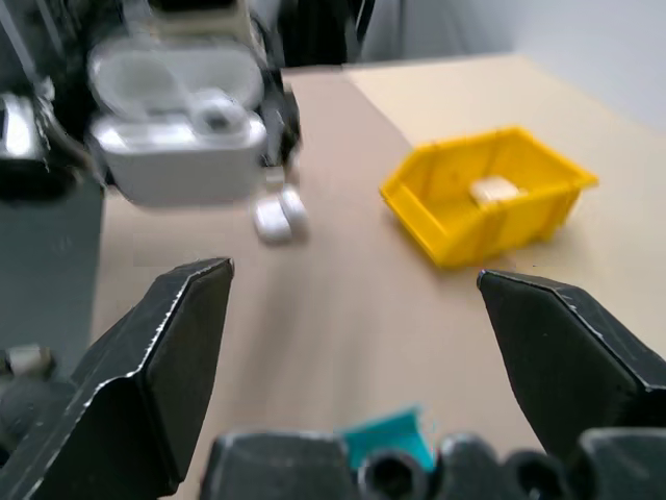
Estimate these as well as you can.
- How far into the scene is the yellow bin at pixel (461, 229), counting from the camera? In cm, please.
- Roughly 35.0 cm
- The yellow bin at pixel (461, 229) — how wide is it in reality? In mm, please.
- Roughly 124 mm
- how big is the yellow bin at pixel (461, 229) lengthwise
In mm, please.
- Roughly 179 mm
